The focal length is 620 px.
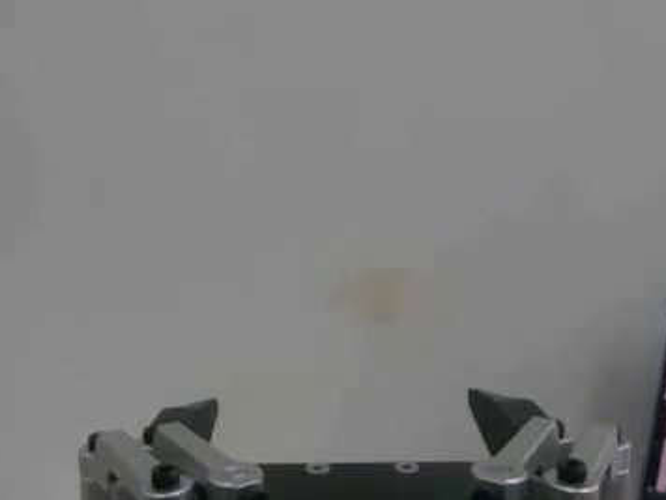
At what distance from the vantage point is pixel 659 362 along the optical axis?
77.6 centimetres

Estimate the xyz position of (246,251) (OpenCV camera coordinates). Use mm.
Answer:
(-98, 2, 688)

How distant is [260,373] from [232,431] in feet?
0.234

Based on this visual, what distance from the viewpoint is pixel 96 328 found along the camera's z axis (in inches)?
26.11

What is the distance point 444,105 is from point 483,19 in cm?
11.5

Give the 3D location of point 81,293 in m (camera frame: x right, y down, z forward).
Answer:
(-0.274, 0.047, 0.663)

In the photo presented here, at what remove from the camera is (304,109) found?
2.300 feet

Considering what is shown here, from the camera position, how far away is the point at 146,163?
0.676 metres

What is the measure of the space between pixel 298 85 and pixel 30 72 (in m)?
0.292

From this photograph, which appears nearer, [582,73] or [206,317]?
[206,317]

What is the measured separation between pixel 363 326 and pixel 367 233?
10.7 cm

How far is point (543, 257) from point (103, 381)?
52.6cm

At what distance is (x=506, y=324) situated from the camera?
0.737m

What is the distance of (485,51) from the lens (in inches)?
28.98

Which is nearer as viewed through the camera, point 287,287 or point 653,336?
point 287,287

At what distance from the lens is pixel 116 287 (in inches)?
26.27

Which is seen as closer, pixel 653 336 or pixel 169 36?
pixel 169 36

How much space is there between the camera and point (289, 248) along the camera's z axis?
2.281 ft

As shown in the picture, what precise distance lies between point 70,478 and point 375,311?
1.251 feet

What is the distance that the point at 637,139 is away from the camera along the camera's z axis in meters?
0.768

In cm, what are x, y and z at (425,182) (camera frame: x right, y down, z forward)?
(10.7, -7.8, 72.1)
